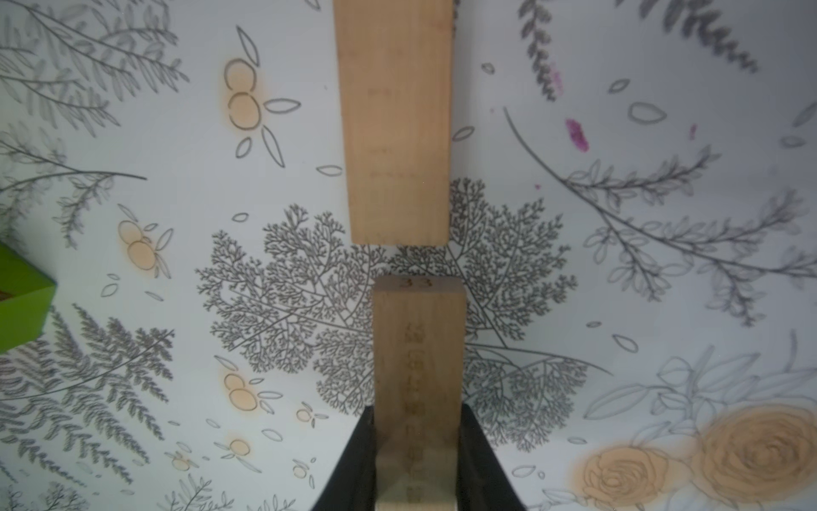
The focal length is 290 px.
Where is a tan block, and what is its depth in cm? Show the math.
Pixel: (417, 344)
Edges: (375, 393), (461, 393)
Size in pixels = 461 − 375 = 86 px
Actual size ≈ 2.4 cm
Depth = focal length × actual size ÷ size in pixels = 290 × 2.4 ÷ 86 = 8.1 cm
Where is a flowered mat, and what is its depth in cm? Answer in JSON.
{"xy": [176, 199], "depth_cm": 9.2}
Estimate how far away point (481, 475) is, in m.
0.07
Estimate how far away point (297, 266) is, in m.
0.09
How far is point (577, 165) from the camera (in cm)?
7.6
